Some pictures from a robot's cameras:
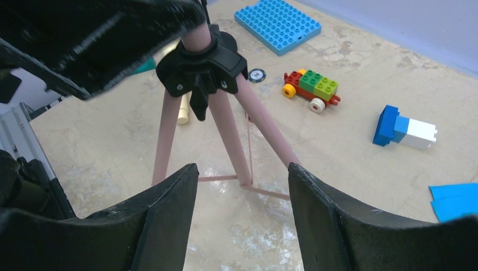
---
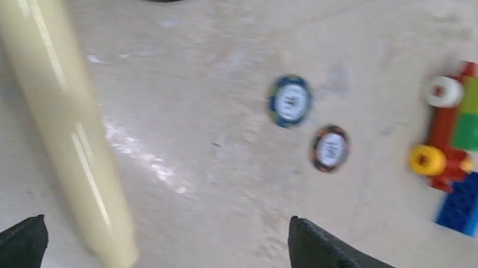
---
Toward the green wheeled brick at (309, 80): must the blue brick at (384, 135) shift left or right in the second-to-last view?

left

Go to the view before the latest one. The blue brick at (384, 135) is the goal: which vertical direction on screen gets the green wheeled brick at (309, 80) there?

down

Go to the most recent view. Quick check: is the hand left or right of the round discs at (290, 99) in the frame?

left

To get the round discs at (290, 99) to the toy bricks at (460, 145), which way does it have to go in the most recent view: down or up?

down

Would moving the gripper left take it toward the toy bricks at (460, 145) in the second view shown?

No.

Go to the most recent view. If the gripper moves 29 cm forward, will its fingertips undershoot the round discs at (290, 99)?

No.

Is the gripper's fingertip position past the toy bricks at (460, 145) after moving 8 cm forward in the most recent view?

No.

